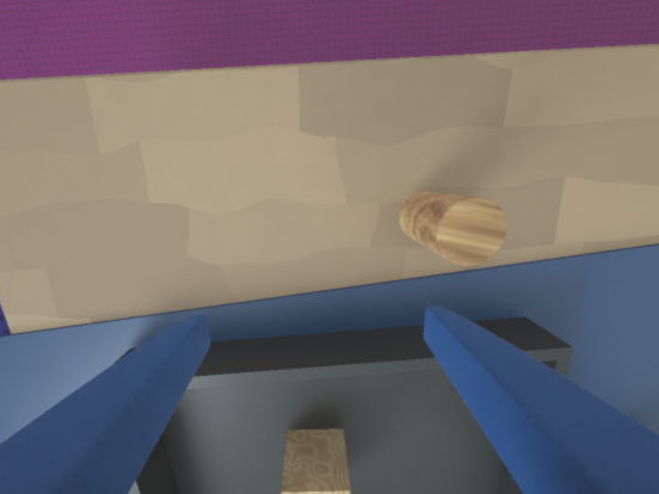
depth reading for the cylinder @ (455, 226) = 119 mm
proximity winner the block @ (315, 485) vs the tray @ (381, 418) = The block
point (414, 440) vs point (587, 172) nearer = Point (587, 172)
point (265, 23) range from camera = 778 mm
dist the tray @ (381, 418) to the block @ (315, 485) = 64 mm
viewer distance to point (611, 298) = 193 mm
